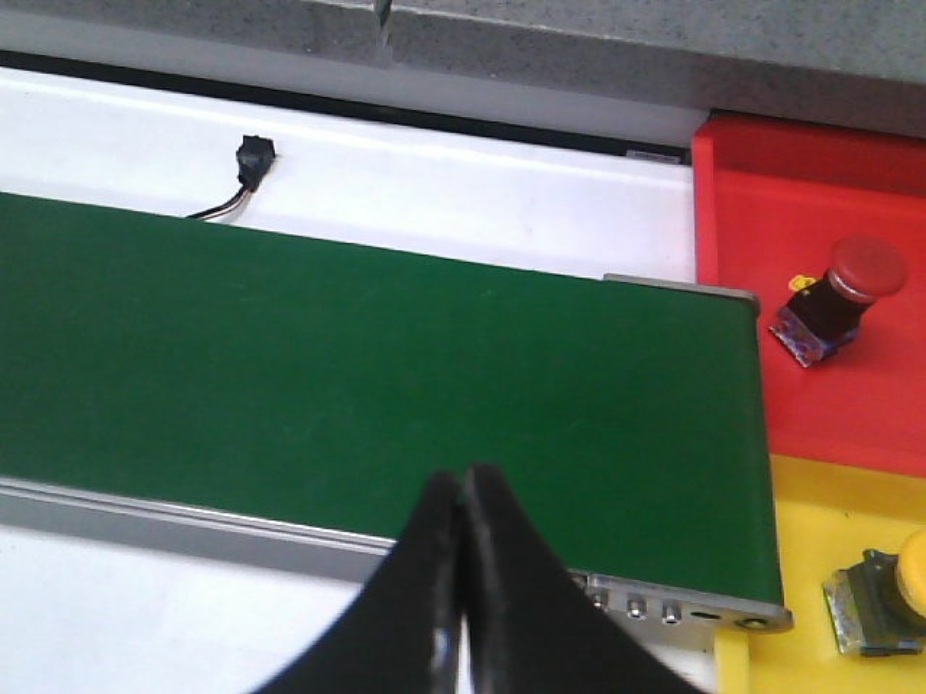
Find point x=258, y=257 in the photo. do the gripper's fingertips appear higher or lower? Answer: lower
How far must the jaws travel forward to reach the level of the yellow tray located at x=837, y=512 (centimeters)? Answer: 20.9 centimeters
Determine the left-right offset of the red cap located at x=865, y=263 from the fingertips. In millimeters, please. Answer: right 204 millimeters
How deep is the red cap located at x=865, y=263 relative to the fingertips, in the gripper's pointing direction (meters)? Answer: 0.248 meters
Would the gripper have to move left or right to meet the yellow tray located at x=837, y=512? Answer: right
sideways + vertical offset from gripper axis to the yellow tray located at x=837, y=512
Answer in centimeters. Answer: right 19.2 centimeters, down 14.5 centimeters
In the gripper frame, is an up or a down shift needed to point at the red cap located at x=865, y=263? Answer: down
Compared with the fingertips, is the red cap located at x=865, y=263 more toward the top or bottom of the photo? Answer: top
